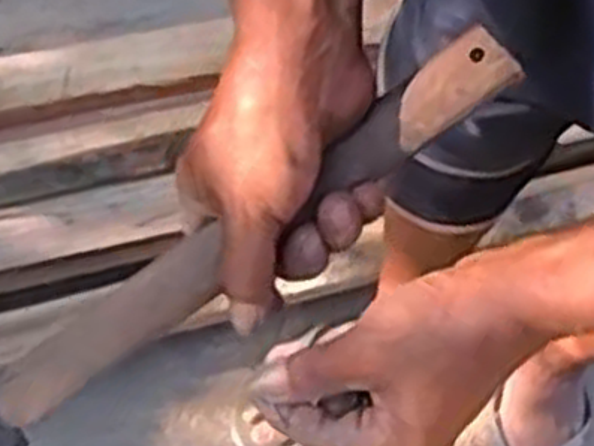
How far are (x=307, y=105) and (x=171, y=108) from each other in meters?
0.659

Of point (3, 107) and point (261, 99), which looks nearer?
point (261, 99)

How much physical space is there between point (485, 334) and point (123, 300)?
0.178 m

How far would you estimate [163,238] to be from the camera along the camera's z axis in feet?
3.657

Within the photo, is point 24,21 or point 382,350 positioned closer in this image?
point 382,350

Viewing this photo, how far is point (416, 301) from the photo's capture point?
0.475 metres

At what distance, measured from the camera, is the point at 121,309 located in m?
0.531

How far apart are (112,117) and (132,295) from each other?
23.84 inches

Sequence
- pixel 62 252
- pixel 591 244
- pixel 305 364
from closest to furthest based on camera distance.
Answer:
pixel 591 244
pixel 305 364
pixel 62 252

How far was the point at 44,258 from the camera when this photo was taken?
1109 millimetres

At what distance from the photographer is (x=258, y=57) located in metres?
0.471

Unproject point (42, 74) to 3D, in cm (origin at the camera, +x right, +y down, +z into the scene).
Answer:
(-25.1, -14.7, 111.2)

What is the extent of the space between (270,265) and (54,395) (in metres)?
0.128

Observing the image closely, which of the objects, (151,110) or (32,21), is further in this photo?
(32,21)

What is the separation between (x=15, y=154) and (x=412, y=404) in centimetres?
71.9

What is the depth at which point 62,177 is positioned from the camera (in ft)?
3.637

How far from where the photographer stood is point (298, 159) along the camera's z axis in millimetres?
481

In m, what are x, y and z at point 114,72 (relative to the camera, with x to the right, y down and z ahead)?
(-0.181, -0.149, 1.114)

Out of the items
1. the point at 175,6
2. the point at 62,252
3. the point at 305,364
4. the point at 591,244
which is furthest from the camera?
the point at 175,6

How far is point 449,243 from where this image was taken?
37.98 inches

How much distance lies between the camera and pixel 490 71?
0.497 m

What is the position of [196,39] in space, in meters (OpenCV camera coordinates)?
(-0.100, -0.185, 1.125)

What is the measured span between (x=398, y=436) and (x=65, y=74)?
733 millimetres
